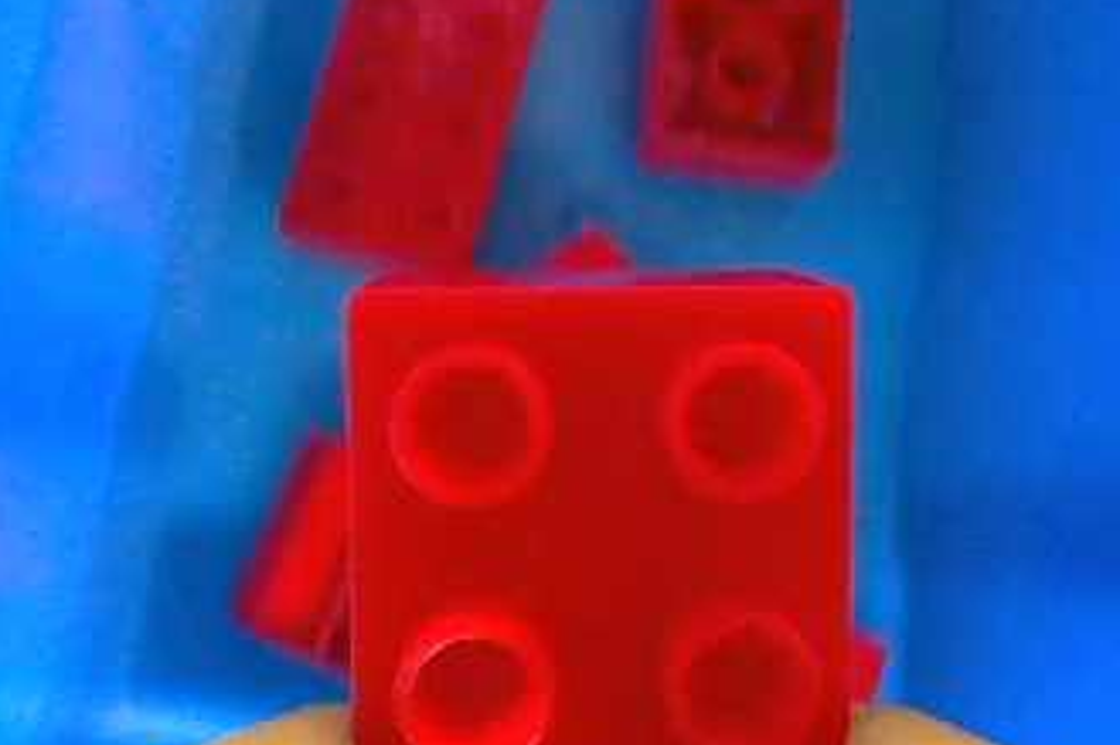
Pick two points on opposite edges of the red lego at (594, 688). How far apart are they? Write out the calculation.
Real span ≈ 2.8 cm
Edge pixels: (359, 688), (845, 688)
Span in pixels = 845 − 359 = 486 px
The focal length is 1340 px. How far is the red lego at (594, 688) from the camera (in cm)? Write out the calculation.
Distance from the camera = focal length × real span / span in pixels = 1340 × 2.8 / 486 = 7.7 cm
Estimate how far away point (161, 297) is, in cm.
19.7
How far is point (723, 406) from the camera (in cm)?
7.9
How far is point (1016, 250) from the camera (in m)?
0.211
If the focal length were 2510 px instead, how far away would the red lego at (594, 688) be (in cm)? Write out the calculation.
Distance from the camera = focal length × real span / span in pixels = 2510 × 2.8 / 486 = 14.5 cm
